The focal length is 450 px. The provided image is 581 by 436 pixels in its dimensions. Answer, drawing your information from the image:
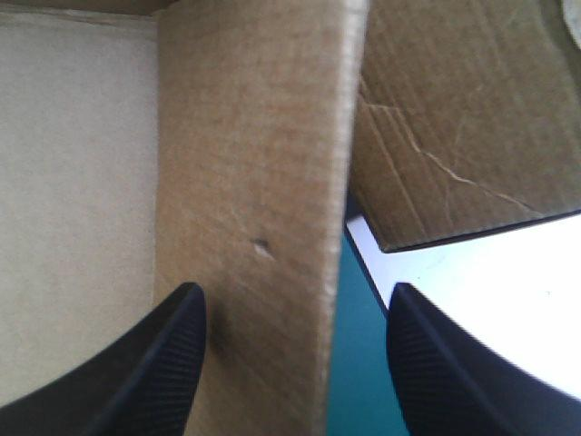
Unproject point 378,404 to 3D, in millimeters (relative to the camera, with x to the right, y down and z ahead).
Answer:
(42, 99, 215)

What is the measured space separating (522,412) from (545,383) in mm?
13

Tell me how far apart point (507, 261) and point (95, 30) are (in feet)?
0.701

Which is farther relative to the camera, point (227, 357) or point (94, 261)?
point (94, 261)

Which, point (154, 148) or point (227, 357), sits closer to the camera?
point (227, 357)

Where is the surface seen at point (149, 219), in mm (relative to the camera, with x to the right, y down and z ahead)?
(-62, 10, 198)

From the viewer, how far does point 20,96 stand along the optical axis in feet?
0.613

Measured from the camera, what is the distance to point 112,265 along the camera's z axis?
7.75 inches

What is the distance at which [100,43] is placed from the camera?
0.189 metres

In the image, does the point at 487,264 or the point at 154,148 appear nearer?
the point at 154,148

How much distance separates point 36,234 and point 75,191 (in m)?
0.025

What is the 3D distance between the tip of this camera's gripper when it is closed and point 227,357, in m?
0.025

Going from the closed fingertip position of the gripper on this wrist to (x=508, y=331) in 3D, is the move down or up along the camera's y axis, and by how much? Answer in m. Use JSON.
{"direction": "down", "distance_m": 0.034}

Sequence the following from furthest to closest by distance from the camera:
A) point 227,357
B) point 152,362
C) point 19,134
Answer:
point 19,134, point 227,357, point 152,362

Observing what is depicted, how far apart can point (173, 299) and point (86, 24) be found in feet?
0.454

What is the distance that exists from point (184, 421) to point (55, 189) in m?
0.129

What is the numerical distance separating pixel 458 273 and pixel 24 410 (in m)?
0.194

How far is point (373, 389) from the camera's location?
215 mm

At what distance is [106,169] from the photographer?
0.634ft

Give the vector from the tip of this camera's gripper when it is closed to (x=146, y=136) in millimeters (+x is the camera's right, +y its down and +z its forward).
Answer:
(-63, -58, 71)

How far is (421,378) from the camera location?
0.312 feet

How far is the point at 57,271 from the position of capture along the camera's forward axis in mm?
196

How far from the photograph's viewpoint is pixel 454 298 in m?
0.218

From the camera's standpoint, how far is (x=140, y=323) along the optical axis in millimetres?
95

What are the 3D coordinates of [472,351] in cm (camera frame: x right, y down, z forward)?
(3.4, 2.9, 8.5)

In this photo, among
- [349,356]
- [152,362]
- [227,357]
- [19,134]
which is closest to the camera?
[152,362]

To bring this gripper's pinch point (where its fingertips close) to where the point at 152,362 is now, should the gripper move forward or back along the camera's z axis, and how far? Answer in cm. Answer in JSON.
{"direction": "back", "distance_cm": 4.1}
